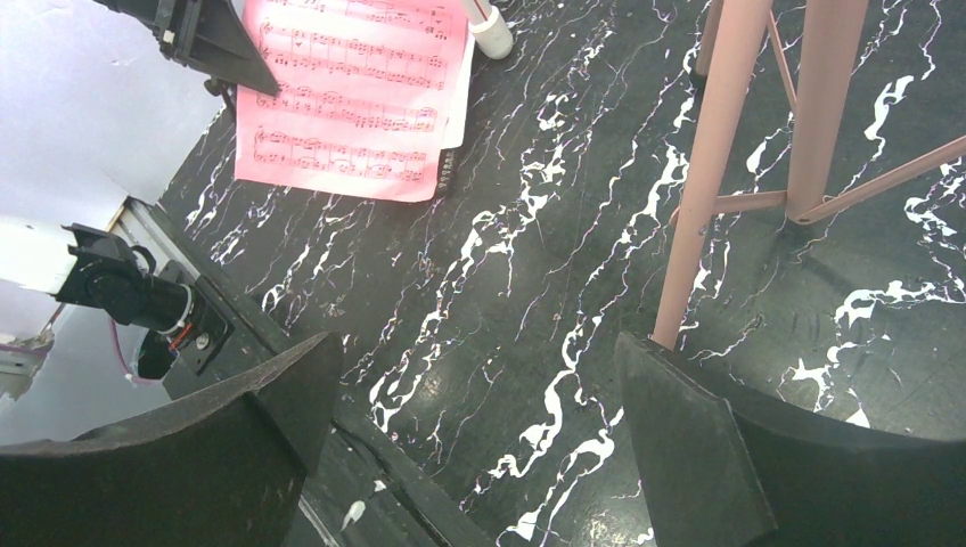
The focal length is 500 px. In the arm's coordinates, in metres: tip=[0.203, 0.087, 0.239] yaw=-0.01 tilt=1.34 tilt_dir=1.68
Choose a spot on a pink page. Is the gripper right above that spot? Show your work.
Pink page: pixel (363, 56)
Spot straight below the gripper: (628, 433)
Gap right in the picture ~ -0.194 m
Gap up in the picture ~ 0.362 m
Picture right, in the arm's axes = (cos(yaw), sin(yaw)) = (cos(-0.01), sin(-0.01)) = (1.000, -0.010)
Picture up, in the arm's axes = (-sin(yaw), cos(yaw)) = (0.010, 1.000)
Move = gap right * picture right + gap up * picture up = -0.194 * (1.000, -0.010) + 0.362 * (0.010, 1.000) = (-0.190, 0.364) m
New position = tip + move = (0.203, 0.087) + (-0.190, 0.364) = (0.013, 0.451) m
Distance to move = sqrt((-0.190)**2 + 0.364**2) = 0.411 m
Lined up (within 0.02 m)? 0.411 >= 0.02, so no
